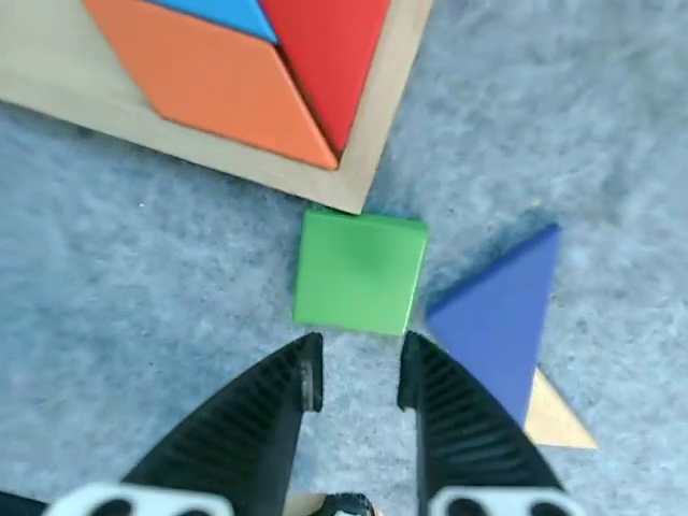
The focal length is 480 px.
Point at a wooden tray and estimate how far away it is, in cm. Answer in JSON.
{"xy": [376, 141], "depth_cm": 12.4}
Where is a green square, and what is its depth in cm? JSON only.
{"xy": [360, 268], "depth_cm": 13.8}
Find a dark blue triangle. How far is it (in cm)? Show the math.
Location: (500, 311)
Endpoints: (433, 306), (543, 326)
Apparent size = sqrt((543 - 433)**2 + (326 - 306)**2) = 112 px
Actual size ~ 3.2 cm
Depth = focal length * actual size / apparent size = 480 * 3.2 / 112 = 13.7 cm
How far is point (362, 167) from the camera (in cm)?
12.7
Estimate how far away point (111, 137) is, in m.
0.135
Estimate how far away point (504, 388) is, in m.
0.153
